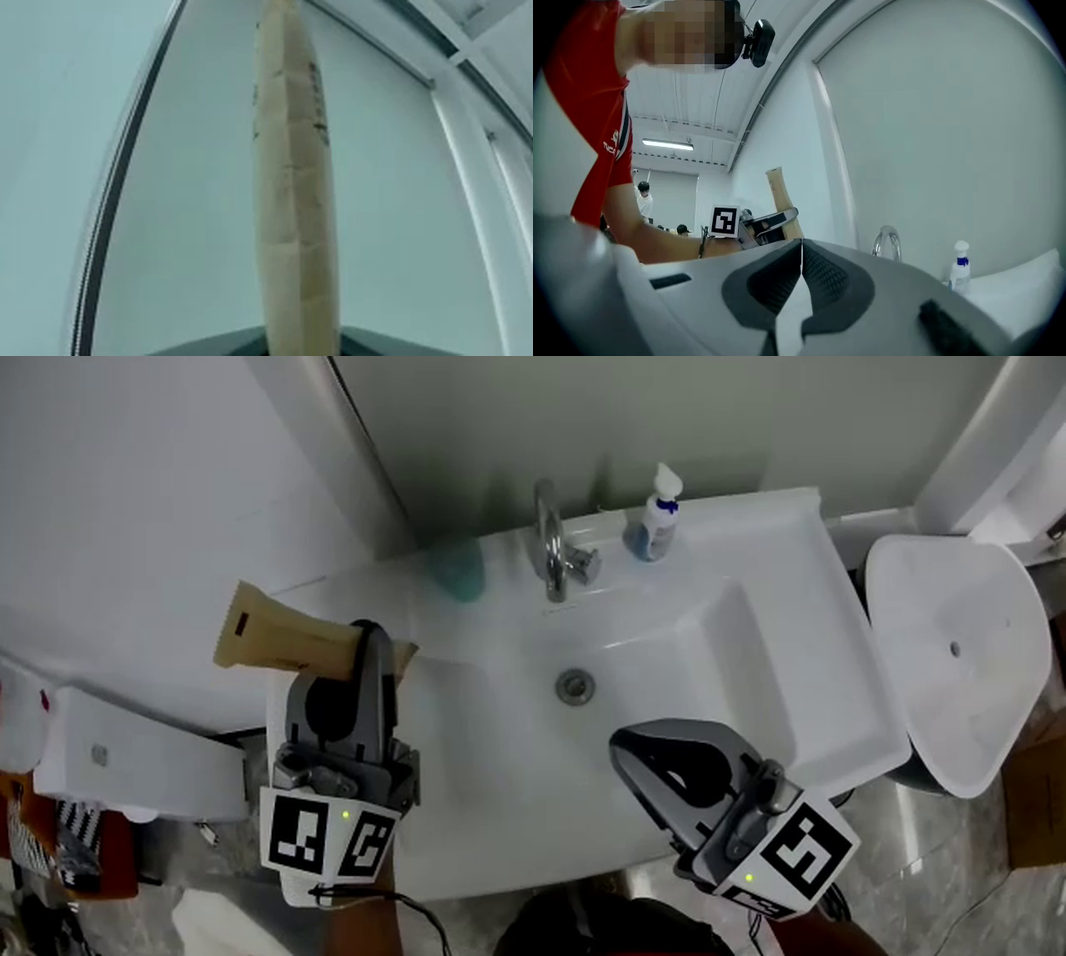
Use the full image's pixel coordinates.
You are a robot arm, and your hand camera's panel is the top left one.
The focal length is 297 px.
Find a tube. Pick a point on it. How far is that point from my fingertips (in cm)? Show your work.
Where the fingertips would meet: at (323, 314), depth ≈ 11.0 cm
Tube: at (293, 266), depth ≈ 8.0 cm
Ahead = object depth - fingertip depth = 8.0 - 11.0 = -3.0 cm
Right of the fingertips ≈ -1.1 cm
Down from the fingertips ≈ -2.9 cm
Total distance = √(ahead² + right² + down²) = √((-3.0)² + (-1.1)² + (-2.9)²) = 4.3 cm
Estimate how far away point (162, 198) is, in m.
0.53
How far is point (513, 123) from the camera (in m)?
2.56
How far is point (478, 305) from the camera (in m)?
1.09
